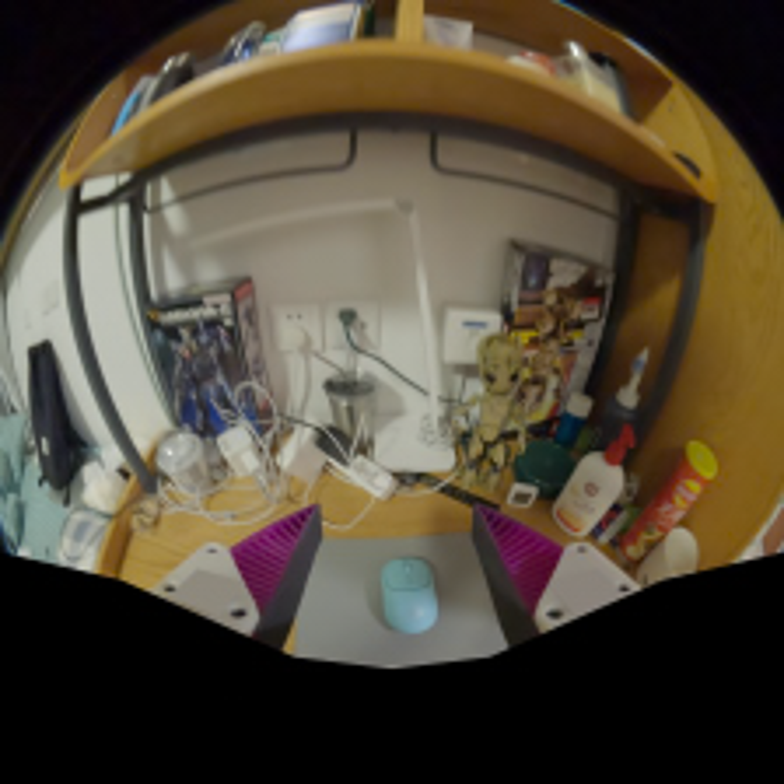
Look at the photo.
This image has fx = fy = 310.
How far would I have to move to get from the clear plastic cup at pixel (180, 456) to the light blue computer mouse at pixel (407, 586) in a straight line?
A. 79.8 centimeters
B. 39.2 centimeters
B

